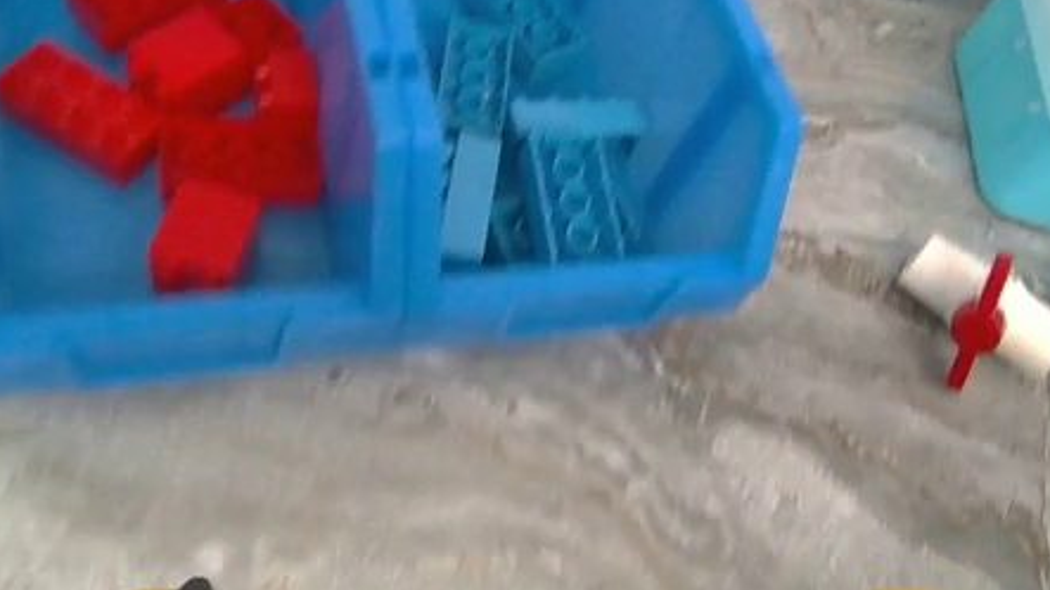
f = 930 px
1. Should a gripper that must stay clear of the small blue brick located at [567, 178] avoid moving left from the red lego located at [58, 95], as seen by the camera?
no
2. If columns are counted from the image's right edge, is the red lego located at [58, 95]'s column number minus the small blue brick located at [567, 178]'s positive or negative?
positive
